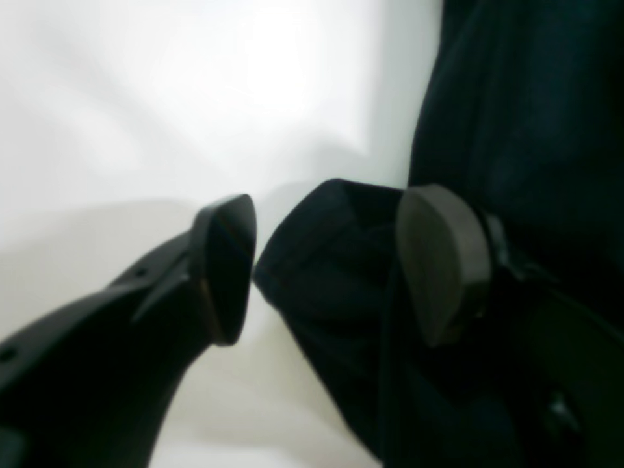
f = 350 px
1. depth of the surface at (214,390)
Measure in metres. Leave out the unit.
0.156
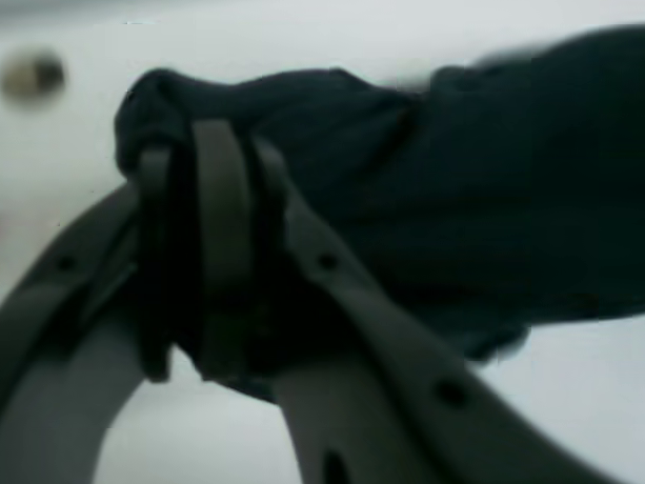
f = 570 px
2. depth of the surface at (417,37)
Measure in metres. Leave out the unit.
0.507
